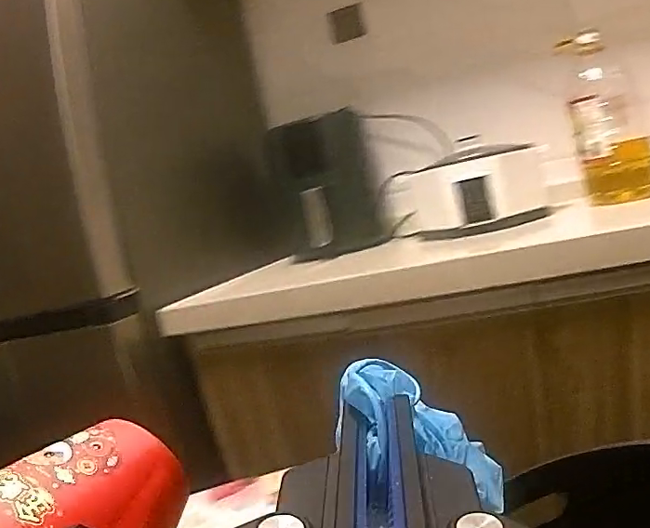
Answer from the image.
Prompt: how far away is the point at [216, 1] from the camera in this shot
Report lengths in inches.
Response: 52.2 inches

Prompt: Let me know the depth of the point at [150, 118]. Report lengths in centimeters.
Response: 106.9 centimeters

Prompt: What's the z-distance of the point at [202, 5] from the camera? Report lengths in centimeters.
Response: 127.5 centimeters

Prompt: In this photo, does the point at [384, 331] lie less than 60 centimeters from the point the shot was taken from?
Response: no

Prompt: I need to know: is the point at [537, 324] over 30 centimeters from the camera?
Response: yes

